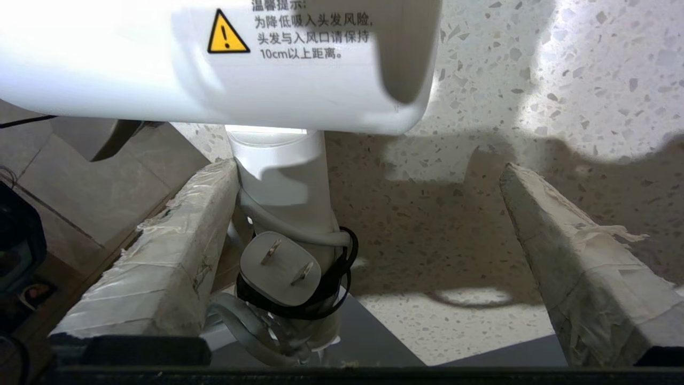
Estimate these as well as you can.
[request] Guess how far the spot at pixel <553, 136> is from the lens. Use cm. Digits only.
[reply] 14.3
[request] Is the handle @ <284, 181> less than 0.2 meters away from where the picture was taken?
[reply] yes
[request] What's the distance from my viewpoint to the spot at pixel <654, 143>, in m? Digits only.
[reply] 0.140
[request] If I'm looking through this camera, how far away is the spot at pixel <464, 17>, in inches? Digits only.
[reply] 4.9
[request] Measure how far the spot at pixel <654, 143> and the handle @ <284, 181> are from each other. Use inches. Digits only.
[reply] 6.0
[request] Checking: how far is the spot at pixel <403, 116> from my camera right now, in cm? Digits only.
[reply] 7.8
